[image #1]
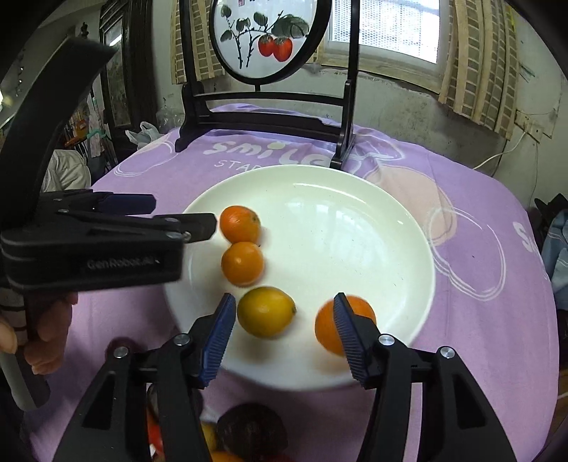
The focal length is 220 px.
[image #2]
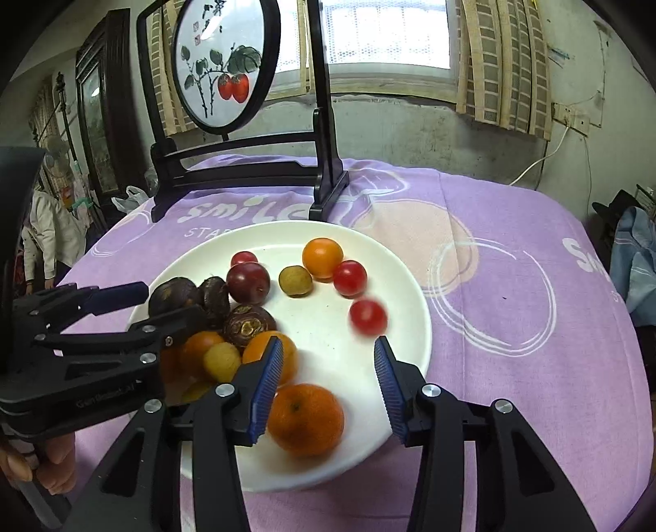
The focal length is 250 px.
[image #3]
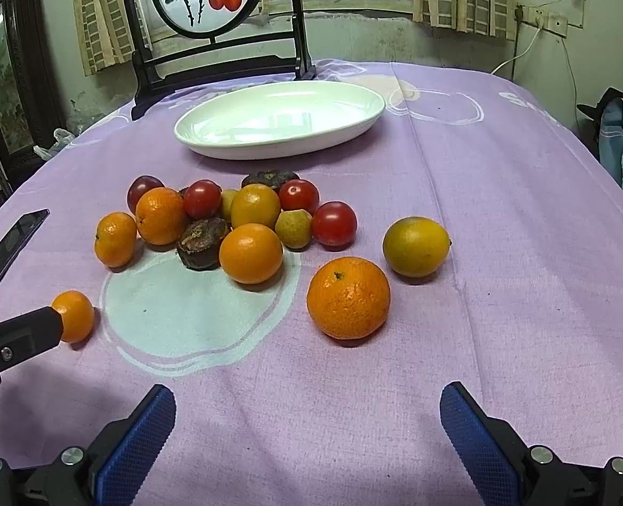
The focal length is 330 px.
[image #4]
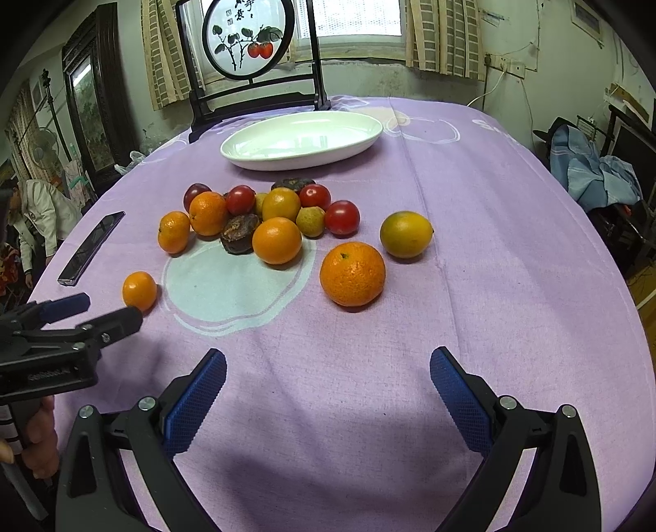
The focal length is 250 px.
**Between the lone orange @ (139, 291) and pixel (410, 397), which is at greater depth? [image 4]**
It's the lone orange @ (139, 291).

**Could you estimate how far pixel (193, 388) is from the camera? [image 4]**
76 mm.

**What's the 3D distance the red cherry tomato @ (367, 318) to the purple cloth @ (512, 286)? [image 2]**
approx 157 mm

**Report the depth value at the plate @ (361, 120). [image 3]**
The depth is 300 mm.

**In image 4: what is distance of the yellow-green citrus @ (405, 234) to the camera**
Around 176 mm.

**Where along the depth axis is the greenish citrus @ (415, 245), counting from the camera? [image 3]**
Close to 180 mm.

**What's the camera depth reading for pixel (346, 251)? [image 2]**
The depth is 244 mm.

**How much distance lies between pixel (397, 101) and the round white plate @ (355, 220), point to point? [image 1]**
~803 mm

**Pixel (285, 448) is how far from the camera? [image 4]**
It's 113 mm away.

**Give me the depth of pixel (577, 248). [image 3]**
It's about 201 mm away.

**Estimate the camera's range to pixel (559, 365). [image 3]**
Close to 137 mm.

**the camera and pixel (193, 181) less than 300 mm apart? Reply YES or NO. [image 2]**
NO

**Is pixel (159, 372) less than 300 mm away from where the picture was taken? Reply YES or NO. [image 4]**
YES

